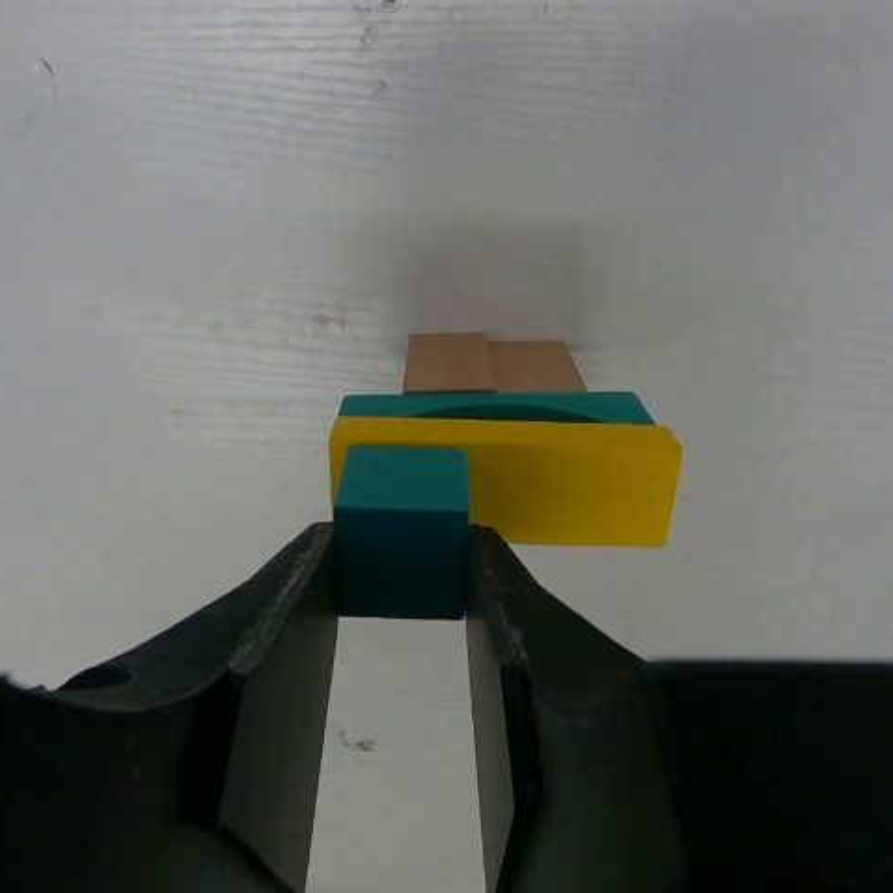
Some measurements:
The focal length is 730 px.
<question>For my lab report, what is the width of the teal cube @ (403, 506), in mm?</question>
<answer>Approx. 24 mm</answer>
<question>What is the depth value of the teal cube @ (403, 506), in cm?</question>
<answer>Approx. 13.1 cm</answer>
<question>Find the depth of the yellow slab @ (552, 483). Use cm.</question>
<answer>Approx. 15.6 cm</answer>
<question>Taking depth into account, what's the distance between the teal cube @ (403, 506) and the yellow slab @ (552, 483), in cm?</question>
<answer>Approx. 4.0 cm</answer>
